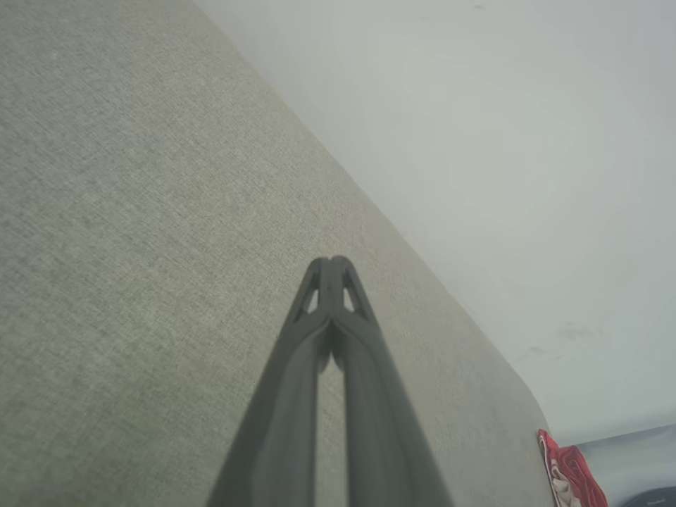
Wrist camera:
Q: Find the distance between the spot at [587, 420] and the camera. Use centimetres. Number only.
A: 99.7
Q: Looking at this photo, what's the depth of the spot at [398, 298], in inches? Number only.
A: 14.0
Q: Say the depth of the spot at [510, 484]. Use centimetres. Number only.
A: 36.3
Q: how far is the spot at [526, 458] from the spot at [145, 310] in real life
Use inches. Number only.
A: 18.9
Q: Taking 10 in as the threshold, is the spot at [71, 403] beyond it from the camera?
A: nope
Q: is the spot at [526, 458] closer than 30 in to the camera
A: yep
